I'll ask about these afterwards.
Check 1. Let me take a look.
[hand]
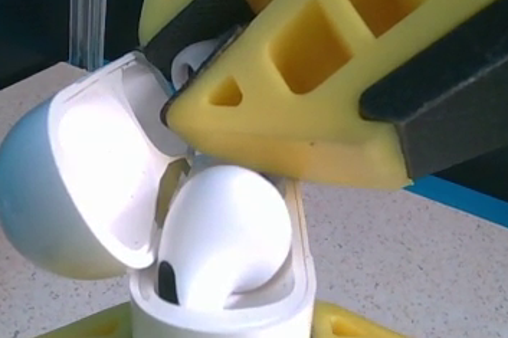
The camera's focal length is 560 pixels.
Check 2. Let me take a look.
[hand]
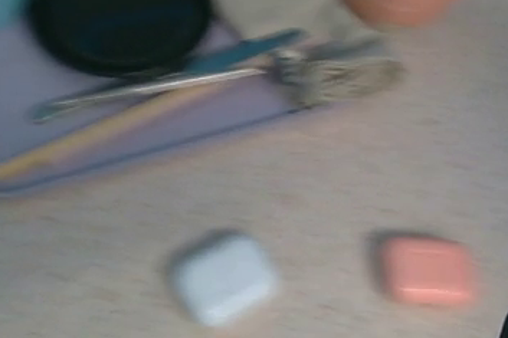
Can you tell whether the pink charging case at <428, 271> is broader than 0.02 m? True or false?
True.
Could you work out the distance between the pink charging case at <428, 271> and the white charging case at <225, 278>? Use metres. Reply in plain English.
Measured in 3D, the distance from the pink charging case at <428, 271> to the white charging case at <225, 278> is 0.129 m.
